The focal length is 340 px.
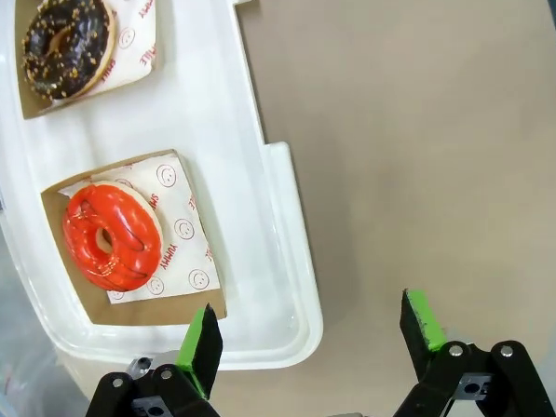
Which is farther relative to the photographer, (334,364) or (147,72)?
(334,364)

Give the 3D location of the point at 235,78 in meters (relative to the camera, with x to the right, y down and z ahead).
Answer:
(-0.030, -0.089, 0.220)

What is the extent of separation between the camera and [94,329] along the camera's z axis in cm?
30.6

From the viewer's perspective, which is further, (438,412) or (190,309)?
(190,309)

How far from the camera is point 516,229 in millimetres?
235

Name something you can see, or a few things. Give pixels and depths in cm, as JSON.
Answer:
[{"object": "red donut", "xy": [110, 237], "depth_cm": 23.2}, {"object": "chocolate donut", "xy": [68, 42], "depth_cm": 20.0}]

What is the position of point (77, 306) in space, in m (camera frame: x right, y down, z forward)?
(-0.211, 0.104, 0.303)

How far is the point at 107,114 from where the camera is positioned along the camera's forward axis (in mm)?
239

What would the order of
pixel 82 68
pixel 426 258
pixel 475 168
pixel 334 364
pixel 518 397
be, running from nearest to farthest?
1. pixel 518 397
2. pixel 82 68
3. pixel 475 168
4. pixel 426 258
5. pixel 334 364

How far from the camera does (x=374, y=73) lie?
217 millimetres

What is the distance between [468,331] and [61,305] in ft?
1.36

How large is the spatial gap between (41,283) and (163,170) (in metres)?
0.20

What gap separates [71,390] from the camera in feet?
1.10

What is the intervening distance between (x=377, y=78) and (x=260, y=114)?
0.287ft

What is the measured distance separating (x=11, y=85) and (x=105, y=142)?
0.14 m

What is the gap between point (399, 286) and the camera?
0.26m

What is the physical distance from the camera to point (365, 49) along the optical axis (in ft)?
0.70

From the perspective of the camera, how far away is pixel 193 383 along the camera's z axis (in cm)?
10.6
